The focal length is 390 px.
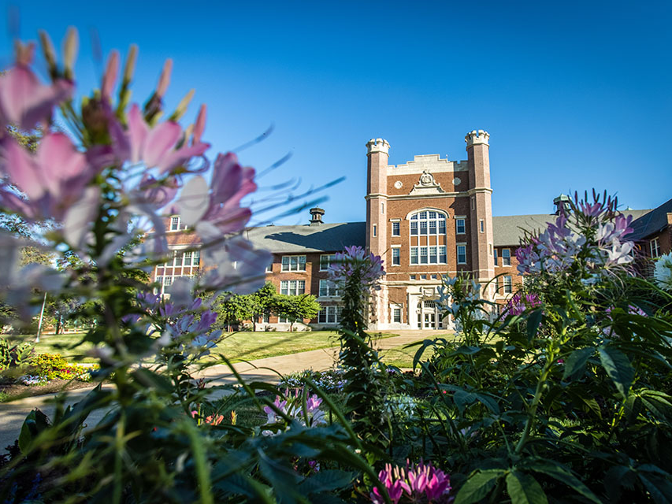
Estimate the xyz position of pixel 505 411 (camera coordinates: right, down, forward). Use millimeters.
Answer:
(563, 530, 1303)

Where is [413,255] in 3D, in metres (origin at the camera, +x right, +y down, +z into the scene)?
(5.61, 0.25, 28.13)

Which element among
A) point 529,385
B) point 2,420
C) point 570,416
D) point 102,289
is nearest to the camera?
point 102,289

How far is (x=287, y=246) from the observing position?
3271 cm

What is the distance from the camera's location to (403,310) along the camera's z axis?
27.0 m

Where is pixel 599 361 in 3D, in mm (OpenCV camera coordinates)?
(750, 310, 1116)

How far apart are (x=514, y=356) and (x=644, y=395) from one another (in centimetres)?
51

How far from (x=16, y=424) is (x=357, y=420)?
14.5 feet

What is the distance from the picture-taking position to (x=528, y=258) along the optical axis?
185 cm

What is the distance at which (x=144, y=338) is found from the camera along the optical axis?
457 millimetres

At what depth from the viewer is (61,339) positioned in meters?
0.64

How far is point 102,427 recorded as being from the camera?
434mm

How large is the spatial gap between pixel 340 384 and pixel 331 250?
26.8 m

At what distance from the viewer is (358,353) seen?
1.11 metres

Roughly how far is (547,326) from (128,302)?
4.67ft

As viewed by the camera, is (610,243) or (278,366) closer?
(610,243)

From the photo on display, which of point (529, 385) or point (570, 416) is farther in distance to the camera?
point (570, 416)

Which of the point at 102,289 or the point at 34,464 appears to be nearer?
the point at 34,464

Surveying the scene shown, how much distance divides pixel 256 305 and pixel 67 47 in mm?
27417

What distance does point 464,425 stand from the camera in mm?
1206

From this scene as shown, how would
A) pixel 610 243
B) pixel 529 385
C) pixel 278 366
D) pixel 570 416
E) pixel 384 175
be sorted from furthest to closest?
pixel 384 175
pixel 278 366
pixel 570 416
pixel 529 385
pixel 610 243

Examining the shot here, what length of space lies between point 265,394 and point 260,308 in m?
21.4

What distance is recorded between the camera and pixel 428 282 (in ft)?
6.88
